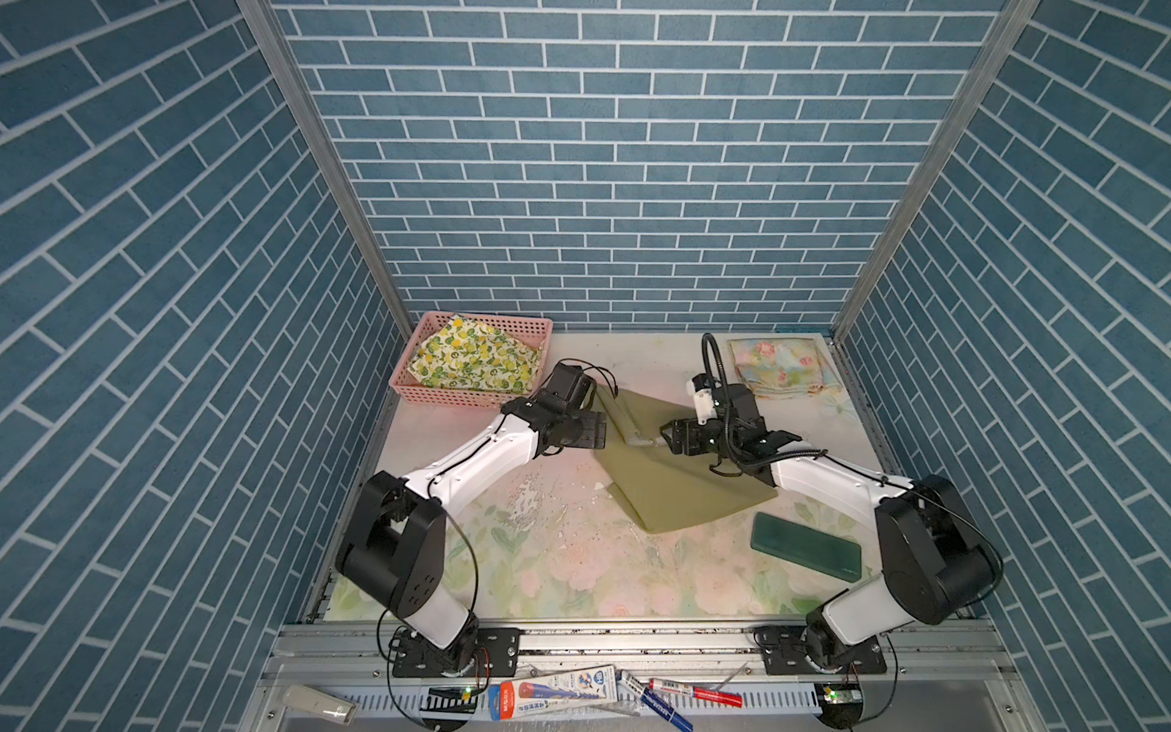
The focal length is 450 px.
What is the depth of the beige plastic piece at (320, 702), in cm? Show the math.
Actual size: about 11.5 cm
Endpoints: (283, 690), (356, 715)
Size in the image = sqrt((356 - 283)^2 + (715 - 690)^2) = 77 px
Distance = focal length * actual size / size in the image = 450 * 11.5 / 77 = 67.2 cm
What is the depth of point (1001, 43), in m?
0.744
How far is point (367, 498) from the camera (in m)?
0.459
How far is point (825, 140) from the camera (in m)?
0.887
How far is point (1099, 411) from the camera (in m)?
0.605
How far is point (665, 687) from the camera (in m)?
0.711
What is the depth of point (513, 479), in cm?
96.0
